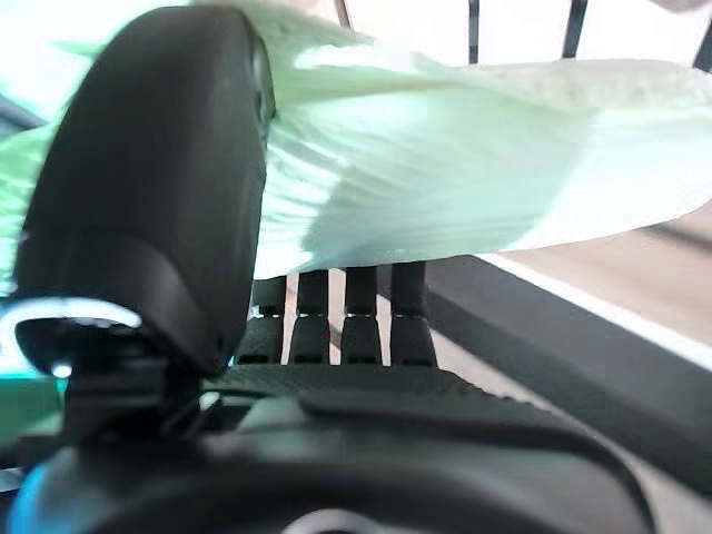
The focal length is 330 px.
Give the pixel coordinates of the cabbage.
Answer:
(467,156)

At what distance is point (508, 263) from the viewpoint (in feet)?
0.743
